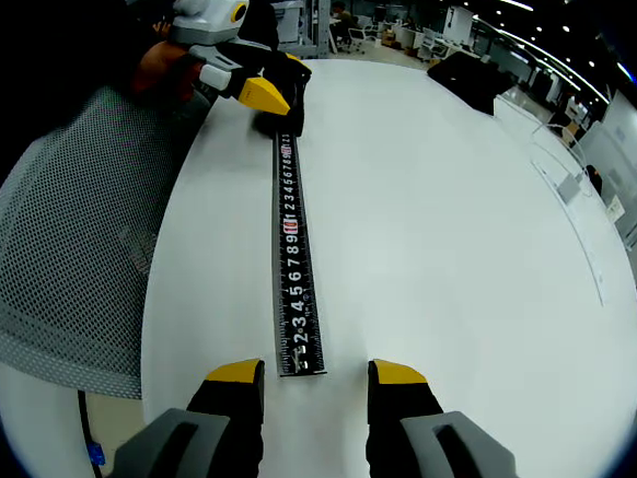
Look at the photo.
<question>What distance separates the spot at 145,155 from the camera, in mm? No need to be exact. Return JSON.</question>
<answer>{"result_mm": 210}</answer>
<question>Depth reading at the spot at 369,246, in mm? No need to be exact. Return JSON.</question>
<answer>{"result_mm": 175}</answer>
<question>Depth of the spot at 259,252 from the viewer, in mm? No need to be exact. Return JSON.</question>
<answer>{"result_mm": 170}</answer>
